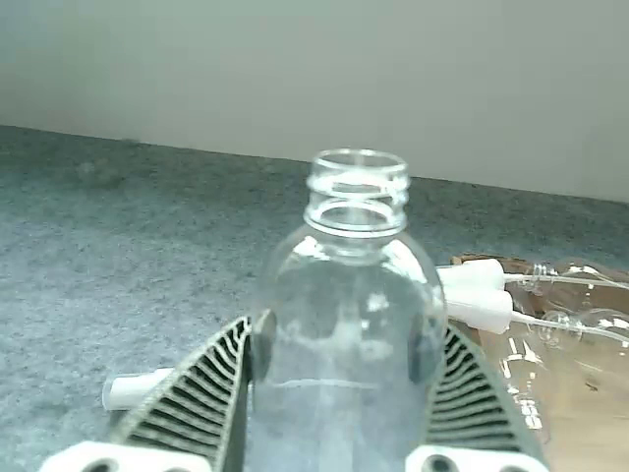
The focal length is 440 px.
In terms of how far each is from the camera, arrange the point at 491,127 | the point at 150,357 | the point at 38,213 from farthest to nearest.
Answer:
the point at 491,127, the point at 38,213, the point at 150,357

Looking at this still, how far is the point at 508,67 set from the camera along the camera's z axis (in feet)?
1.317

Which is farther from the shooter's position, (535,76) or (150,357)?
(535,76)

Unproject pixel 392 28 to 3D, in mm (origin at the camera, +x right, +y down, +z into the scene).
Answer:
(59, -186, 397)

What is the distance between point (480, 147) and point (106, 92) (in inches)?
15.39

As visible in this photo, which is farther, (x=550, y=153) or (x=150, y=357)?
(x=550, y=153)

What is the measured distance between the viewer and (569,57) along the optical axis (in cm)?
38.9

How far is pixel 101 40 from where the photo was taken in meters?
0.435

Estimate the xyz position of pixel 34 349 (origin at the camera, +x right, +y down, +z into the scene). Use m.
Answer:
(-0.170, 0.066, 0.260)

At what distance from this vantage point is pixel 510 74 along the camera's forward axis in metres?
0.405

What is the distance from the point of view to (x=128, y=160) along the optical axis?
458 millimetres

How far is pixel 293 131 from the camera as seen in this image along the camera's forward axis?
46.6 cm

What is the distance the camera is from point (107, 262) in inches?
12.93

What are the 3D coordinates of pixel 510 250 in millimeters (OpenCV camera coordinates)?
(157, 12, 379)

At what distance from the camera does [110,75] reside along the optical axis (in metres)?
0.456

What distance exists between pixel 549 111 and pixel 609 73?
5.6cm

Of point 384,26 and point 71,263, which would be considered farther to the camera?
point 384,26

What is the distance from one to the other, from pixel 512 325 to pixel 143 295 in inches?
9.24

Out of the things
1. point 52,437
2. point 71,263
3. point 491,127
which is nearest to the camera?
point 52,437

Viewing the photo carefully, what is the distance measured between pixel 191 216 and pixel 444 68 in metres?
0.266

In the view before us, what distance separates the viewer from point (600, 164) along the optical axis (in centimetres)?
44.0

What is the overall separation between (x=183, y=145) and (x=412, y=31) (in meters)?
0.266

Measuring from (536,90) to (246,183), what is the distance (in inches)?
11.23
